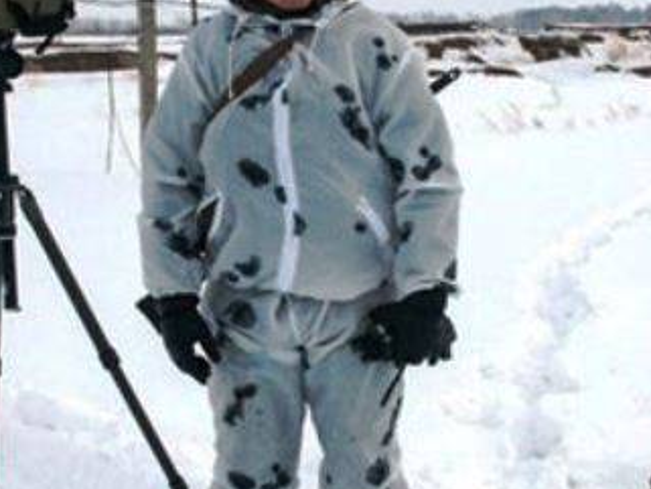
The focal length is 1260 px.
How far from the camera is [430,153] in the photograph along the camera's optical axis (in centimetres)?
276

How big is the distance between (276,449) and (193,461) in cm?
131

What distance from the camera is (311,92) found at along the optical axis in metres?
2.74

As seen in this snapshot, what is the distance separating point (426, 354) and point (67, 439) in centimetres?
201

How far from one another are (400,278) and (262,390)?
43 cm

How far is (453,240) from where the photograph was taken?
109 inches

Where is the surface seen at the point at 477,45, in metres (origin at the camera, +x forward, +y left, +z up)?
(33.11, -4.02, 5.25)

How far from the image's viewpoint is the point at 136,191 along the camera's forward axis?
1001cm

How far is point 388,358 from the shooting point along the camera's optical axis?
2831mm

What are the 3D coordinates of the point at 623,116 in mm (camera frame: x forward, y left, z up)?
(17578, -4207, 1804)

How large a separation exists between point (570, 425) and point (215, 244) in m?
2.20

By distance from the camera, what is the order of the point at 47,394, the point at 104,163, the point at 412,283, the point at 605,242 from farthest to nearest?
1. the point at 104,163
2. the point at 605,242
3. the point at 47,394
4. the point at 412,283

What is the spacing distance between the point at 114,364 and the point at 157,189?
1.39ft

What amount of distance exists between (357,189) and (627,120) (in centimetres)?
1498

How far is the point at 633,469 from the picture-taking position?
4162 mm

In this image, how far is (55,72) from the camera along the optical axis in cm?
2676

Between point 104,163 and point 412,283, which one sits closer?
point 412,283

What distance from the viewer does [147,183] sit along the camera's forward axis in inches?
115

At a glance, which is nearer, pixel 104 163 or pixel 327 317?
pixel 327 317

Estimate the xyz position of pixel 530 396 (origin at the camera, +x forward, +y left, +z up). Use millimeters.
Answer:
(5042, -829, -616)

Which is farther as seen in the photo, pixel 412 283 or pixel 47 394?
pixel 47 394

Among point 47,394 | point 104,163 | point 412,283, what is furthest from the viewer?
point 104,163

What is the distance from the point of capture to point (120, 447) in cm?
425
